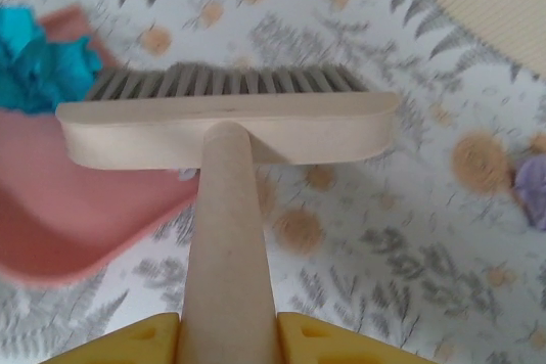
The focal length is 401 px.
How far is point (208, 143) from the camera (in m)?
0.161
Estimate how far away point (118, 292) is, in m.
0.231
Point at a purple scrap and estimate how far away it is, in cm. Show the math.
Location: (532, 191)
Edges: (530, 157), (530, 224)
Size in the image = 224 - 157 = 67 px
Real size: about 4.7 cm
Distance from the camera = focal length * real size / size in the image = 401 * 4.7 / 67 = 28.1 cm
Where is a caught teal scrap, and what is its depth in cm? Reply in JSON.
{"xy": [21, 63], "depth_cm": 20.1}
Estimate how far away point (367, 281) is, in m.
0.252
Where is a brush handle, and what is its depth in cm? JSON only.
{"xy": [225, 242], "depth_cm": 10.5}
